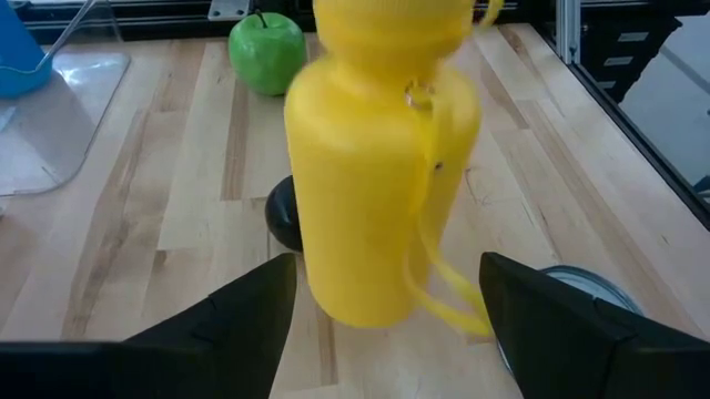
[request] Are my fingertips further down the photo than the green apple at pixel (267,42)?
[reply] yes
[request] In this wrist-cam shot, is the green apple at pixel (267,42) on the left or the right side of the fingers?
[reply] left
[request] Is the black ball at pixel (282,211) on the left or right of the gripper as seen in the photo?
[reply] left
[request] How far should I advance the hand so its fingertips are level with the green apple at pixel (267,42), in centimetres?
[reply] around 28.2 cm
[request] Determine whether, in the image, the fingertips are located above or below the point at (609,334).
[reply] above
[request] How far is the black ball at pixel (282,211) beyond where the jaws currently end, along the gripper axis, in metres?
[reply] around 0.137 m
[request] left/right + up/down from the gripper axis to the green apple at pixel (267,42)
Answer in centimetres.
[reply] left 9.8 cm, up 8.3 cm
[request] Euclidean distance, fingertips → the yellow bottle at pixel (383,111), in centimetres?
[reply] around 4.7 cm
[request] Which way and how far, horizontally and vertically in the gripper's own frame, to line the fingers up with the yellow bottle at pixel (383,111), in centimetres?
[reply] left 0.2 cm, up 4.4 cm
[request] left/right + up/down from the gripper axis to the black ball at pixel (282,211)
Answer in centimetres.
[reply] left 6.3 cm, down 3.6 cm
